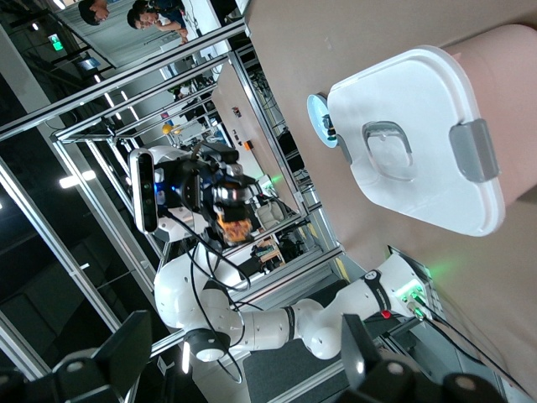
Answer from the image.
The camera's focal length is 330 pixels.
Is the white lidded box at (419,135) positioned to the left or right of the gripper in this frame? right
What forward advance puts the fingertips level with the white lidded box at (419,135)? approximately 24.8 cm
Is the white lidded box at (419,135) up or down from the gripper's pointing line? up
